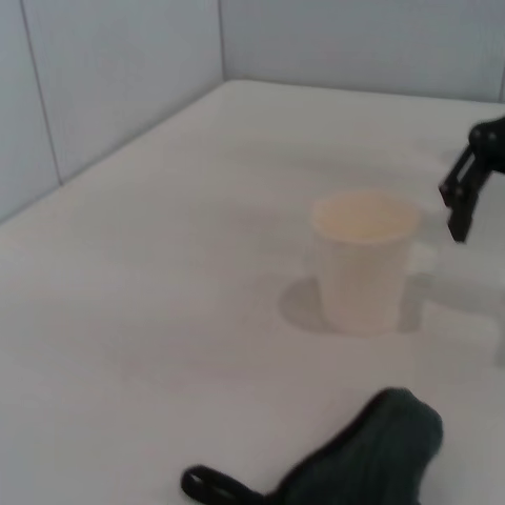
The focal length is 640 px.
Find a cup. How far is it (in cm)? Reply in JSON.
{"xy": [366, 264], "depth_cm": 39.4}
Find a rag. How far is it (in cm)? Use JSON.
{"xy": [371, 453], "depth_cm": 31.9}
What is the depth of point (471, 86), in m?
0.822
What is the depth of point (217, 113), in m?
0.802
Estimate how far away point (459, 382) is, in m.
0.392
